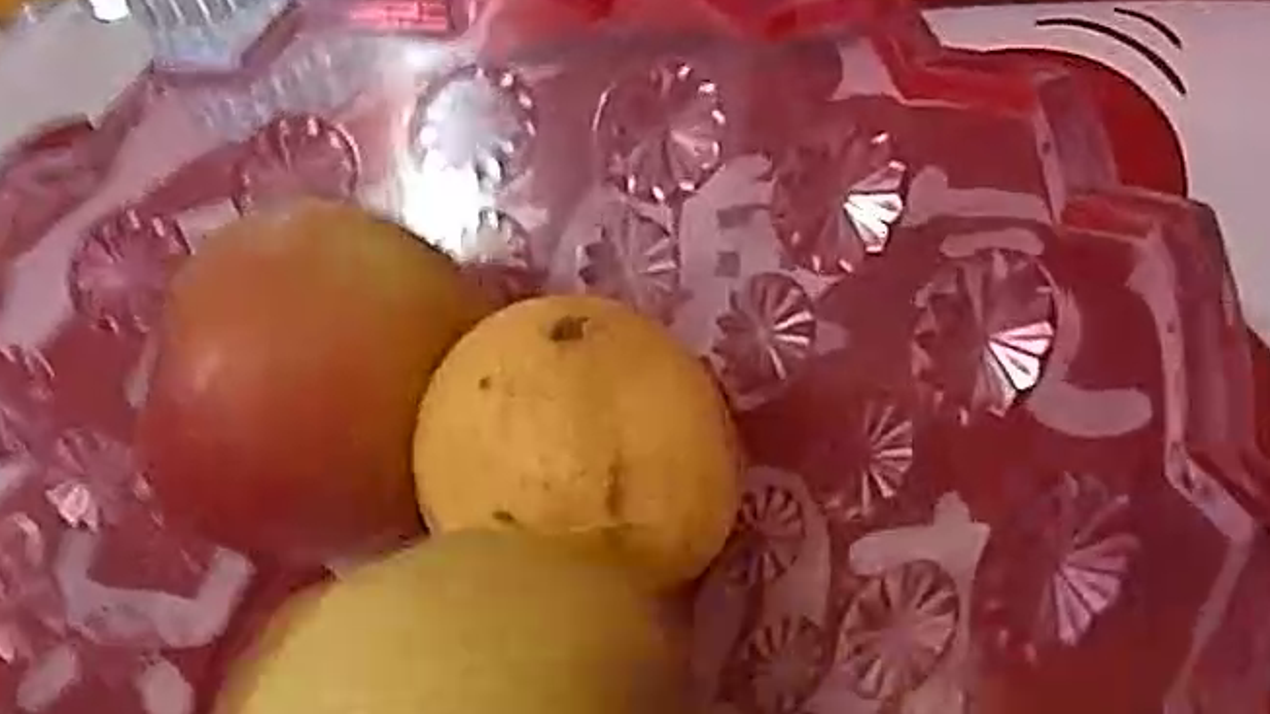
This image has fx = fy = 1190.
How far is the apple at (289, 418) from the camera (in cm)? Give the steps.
True span: about 6.3 cm
Endpoints: (248, 548), (357, 209)
Apparent span = sqrt((357 - 248)^2 + (548 - 209)^2) = 356 px
Depth = focal length * true span / apparent span = 1190 * 6.3 / 356 = 21.1 cm
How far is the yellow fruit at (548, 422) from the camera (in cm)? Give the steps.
True span: about 5.2 cm
Endpoints: (428, 391), (740, 473)
Apparent span = sqrt((740 - 428)^2 + (473 - 391)^2) = 323 px
Depth = focal length * true span / apparent span = 1190 * 5.2 / 323 = 19.2 cm
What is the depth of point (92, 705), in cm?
22.7
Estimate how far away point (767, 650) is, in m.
0.201
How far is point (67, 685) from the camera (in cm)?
22.7
